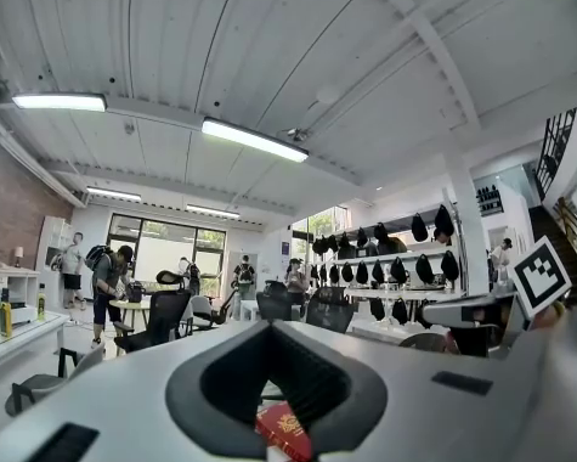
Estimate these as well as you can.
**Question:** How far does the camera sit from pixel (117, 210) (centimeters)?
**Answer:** Approximately 336.4 cm.

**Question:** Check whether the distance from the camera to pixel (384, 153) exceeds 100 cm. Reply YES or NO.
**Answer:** YES

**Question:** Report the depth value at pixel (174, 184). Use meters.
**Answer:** 3.106 m or so.

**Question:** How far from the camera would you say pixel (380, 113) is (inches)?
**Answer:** Roughly 68.6 in.

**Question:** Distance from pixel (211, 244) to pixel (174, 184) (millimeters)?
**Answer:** About 1908 mm, straight-line.

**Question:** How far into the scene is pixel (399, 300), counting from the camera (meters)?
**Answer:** It's about 1.678 m away.

